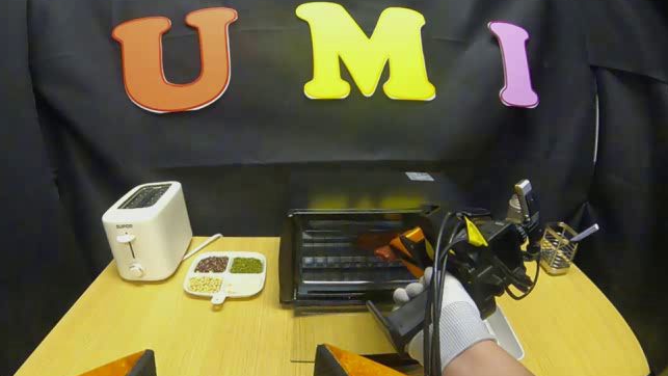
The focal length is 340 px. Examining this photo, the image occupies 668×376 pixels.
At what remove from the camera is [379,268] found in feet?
1.836

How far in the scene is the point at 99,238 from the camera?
688 mm

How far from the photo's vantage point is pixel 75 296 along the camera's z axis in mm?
618

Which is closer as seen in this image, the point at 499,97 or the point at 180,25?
the point at 180,25

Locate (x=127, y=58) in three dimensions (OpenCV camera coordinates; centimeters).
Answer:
(-43.7, -35.1, 59.2)

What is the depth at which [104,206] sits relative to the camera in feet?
2.216

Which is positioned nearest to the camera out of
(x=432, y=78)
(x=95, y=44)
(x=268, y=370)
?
(x=268, y=370)

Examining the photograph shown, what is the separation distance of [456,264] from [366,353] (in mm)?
216

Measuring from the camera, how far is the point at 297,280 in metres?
0.490

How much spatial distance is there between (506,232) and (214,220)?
648mm

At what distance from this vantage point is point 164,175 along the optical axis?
0.694m

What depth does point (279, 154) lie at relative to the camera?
2.501 ft

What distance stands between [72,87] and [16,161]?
235mm

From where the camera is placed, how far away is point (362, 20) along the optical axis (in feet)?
2.392

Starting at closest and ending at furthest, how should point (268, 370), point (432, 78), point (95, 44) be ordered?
point (268, 370) < point (95, 44) < point (432, 78)

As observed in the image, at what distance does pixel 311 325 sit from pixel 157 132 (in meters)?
0.570

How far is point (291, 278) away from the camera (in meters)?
0.477

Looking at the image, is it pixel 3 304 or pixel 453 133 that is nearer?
pixel 3 304

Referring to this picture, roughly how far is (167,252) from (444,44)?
856mm

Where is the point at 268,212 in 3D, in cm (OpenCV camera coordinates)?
(-15.8, 6.7, 79.3)

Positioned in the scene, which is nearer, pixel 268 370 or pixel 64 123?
pixel 268 370

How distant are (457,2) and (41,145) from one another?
111.5 cm

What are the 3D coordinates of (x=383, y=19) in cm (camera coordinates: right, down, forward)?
(15.7, -47.8, 73.8)
